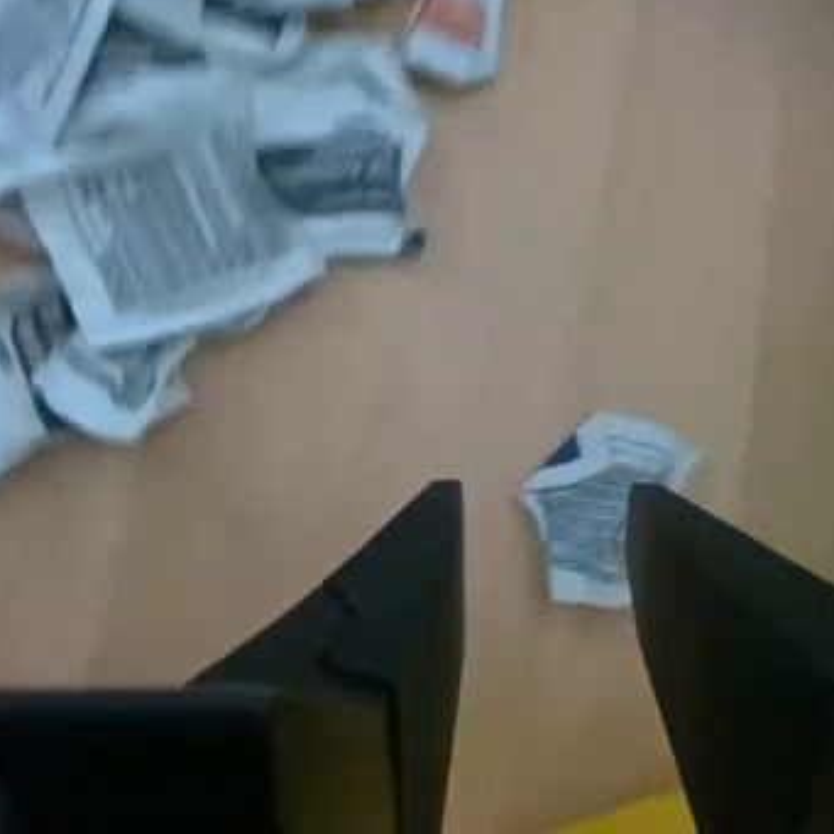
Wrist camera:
With respect to the fingers, the white packet @ (619, 453) is located on the right.
